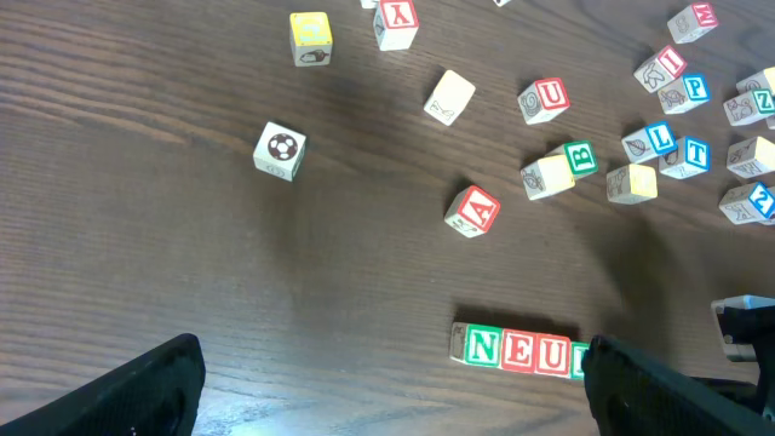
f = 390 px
1. Which side edge of the image does the J-marked block at x=631, y=181 manage to be nearer to than the wooden cube at x=445, y=104, left or right?
[1] left
[2] right
2
2. Which would a vertical shutter slit moving right-to-left across the frame expose last, the J-marked block at x=631, y=181 or the wooden cube at x=445, y=104?
[1] the J-marked block
[2] the wooden cube
2
